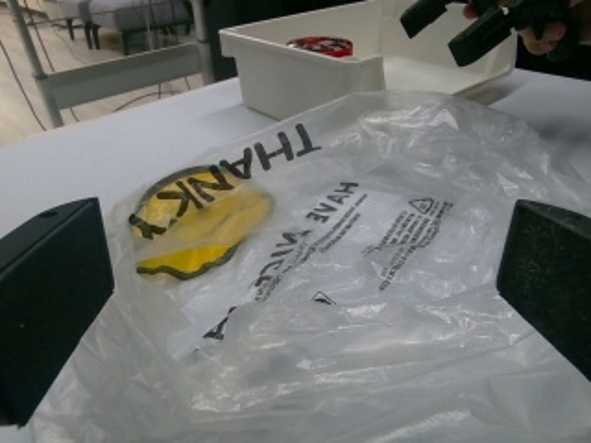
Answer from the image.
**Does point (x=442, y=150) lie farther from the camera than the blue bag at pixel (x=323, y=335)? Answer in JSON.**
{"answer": null}

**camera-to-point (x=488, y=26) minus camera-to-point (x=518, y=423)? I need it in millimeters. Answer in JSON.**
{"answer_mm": 131}

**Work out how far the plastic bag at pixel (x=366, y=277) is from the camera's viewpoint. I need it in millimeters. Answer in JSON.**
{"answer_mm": 217}

